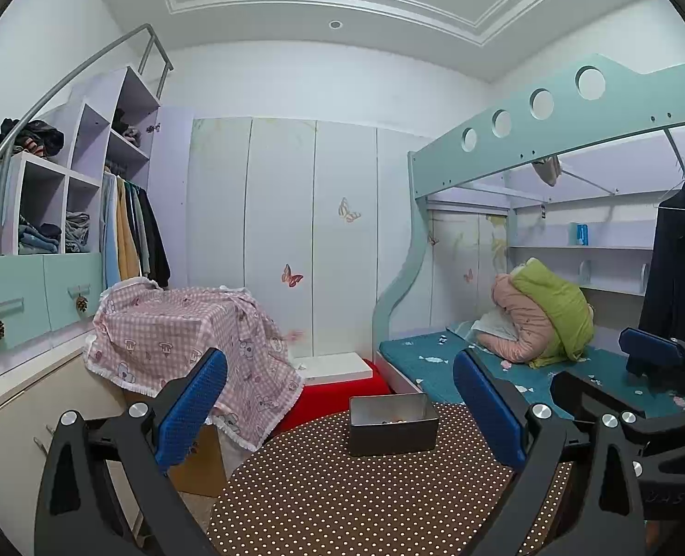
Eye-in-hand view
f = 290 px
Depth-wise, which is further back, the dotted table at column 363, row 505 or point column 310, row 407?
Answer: point column 310, row 407
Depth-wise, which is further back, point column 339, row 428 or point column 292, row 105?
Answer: point column 292, row 105
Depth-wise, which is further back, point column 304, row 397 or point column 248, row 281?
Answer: point column 248, row 281
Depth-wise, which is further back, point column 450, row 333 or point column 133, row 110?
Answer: point column 450, row 333
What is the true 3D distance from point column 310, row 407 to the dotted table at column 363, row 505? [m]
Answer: 1.13
